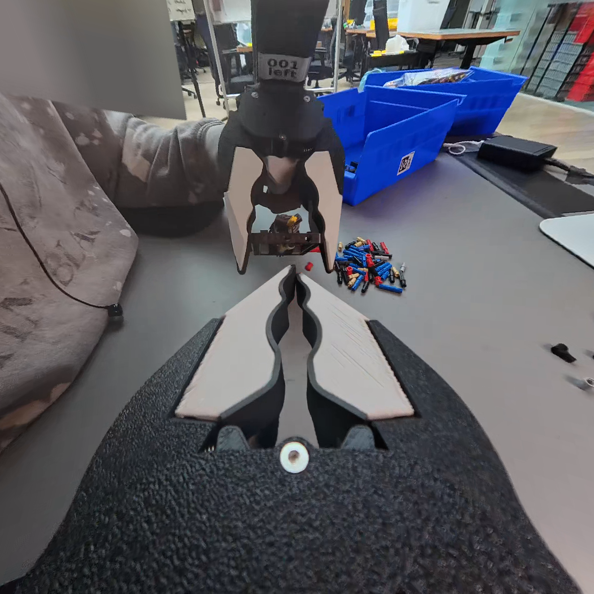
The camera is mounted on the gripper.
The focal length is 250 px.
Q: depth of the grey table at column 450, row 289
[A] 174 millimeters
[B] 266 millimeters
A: B
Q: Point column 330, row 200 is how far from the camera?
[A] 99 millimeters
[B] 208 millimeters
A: B
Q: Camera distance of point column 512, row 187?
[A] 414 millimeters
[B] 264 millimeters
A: A
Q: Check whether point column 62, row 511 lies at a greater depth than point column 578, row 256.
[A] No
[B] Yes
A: A
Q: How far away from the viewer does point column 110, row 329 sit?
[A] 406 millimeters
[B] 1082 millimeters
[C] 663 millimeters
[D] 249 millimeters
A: D
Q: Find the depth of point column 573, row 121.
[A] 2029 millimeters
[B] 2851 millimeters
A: B
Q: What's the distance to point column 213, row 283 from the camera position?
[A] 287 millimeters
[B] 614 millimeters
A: A
